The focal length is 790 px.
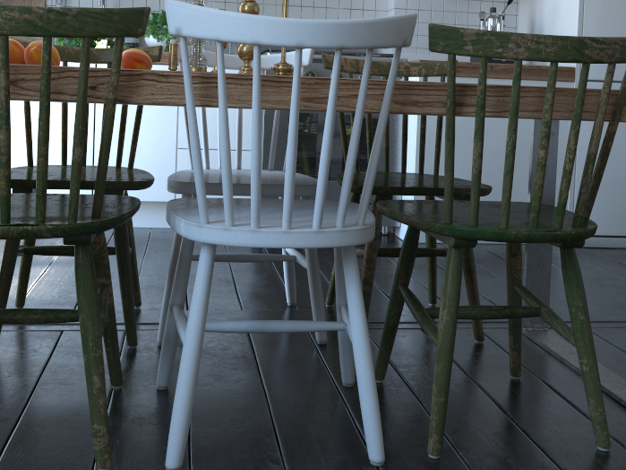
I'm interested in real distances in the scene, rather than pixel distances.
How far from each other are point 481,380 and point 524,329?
463 mm

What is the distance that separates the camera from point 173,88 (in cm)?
141

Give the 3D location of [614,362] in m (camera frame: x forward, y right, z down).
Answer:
(2.20, 0.81, 0.34)

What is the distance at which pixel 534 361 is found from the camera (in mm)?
2188

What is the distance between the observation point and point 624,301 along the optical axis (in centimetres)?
287

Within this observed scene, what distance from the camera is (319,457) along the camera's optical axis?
1.57 m

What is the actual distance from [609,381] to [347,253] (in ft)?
2.86

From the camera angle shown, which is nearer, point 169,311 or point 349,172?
point 349,172

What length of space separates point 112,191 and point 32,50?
0.42m

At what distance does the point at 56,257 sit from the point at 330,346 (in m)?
1.46

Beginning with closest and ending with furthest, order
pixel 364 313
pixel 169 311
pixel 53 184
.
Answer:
pixel 364 313 → pixel 169 311 → pixel 53 184

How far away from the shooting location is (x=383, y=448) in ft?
5.07

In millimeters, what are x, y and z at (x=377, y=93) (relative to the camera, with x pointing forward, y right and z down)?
(1469, 122, -265)

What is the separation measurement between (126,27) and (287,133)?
2472mm

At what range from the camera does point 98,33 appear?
1.30m

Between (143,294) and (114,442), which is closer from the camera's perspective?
(114,442)

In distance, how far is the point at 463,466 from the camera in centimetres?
156

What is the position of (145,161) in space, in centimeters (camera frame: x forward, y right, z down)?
(385, -82, -36)

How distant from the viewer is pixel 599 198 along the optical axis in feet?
12.7

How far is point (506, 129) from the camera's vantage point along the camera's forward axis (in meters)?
3.77

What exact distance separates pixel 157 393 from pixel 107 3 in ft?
9.59

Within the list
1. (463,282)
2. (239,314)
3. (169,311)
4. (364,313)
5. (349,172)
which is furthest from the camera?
(463,282)

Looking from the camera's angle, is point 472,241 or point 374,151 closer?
point 374,151
